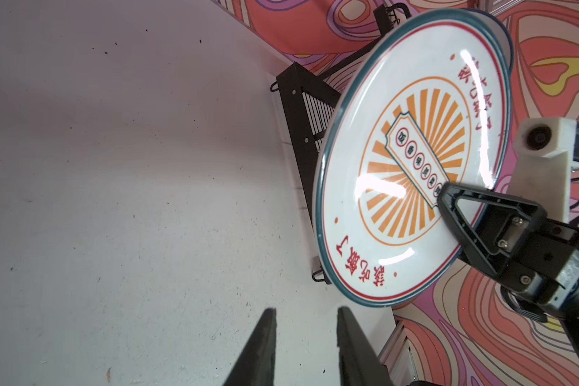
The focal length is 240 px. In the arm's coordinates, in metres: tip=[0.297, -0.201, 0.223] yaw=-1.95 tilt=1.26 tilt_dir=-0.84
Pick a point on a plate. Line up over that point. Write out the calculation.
Plate: at (418, 130)
Spot straight below the gripper: (106, 333)
Gap right in the picture ≈ 0.043 m
Gap up in the picture ≈ 0.098 m
Picture right, in the arm's axes = (cos(yaw), sin(yaw)) = (cos(-1.95), sin(-1.95)) = (-0.370, -0.929)
Picture up, in the arm's axes = (-sin(yaw), cos(yaw)) = (0.929, -0.370)
Move = gap right × picture right + gap up × picture up = 0.043 × (-0.370, -0.929) + 0.098 × (0.929, -0.370) = (0.075, -0.076) m
Target = tip + move = (0.297, -0.201) + (0.075, -0.076) = (0.372, -0.277) m
Distance to move = √(0.075² + (-0.076)²) = 0.107 m
Already lined up (within 0.02 m)? 0.107 ≥ 0.02, so no
